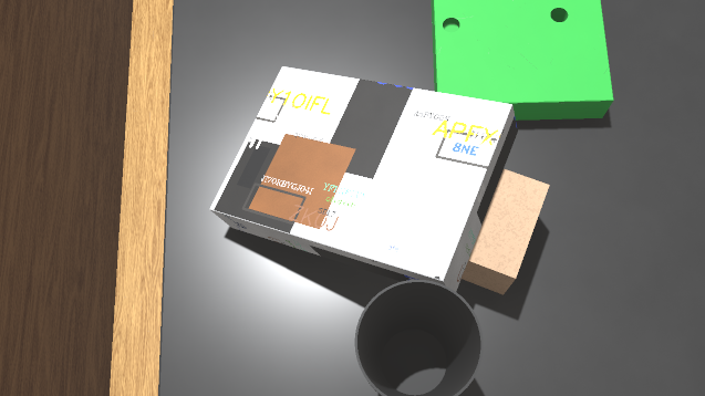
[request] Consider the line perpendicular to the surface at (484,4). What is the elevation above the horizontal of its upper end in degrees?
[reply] 90
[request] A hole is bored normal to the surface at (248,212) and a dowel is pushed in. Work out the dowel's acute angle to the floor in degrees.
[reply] 73
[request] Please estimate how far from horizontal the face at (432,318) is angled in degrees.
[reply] 80
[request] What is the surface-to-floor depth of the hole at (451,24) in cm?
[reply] 0.6
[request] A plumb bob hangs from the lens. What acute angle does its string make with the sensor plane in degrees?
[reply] 69
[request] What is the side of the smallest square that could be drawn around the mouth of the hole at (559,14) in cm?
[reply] 1.3
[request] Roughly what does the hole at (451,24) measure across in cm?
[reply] 1.3
